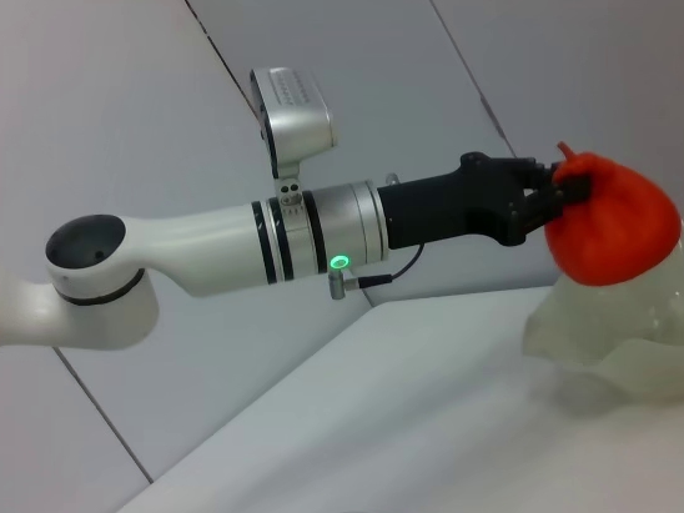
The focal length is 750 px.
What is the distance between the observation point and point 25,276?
0.89 meters

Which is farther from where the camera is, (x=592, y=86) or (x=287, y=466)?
(x=287, y=466)

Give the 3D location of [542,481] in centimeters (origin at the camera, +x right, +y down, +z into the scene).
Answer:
(13.1, 14.7, 49.9)

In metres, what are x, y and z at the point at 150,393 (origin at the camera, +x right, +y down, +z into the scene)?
(-0.241, 0.173, 0.948)

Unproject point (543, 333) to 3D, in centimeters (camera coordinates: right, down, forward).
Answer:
(15.5, 6.0, 58.4)

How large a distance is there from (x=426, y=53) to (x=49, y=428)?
1.974ft

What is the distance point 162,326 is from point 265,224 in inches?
20.64

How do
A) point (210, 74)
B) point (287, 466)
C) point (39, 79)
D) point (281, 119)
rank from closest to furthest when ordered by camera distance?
1. point (281, 119)
2. point (287, 466)
3. point (39, 79)
4. point (210, 74)

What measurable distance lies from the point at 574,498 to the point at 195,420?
61.2 cm

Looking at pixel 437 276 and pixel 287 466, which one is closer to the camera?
pixel 287 466

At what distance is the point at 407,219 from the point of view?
491mm

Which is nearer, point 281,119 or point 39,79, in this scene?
point 281,119

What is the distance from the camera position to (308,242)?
485 millimetres

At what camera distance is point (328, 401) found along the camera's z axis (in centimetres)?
84.9

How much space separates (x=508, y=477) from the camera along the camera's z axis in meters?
0.52

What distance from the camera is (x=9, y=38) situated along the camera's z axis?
2.950 feet

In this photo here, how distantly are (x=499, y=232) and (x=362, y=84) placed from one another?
42.5 centimetres

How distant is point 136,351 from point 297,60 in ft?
1.35

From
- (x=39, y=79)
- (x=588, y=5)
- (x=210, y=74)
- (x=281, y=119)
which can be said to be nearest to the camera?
(x=281, y=119)

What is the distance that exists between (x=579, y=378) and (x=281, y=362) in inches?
20.86

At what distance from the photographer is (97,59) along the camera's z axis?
0.95 meters

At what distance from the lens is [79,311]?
1.630ft

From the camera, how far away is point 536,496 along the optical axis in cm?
48.9
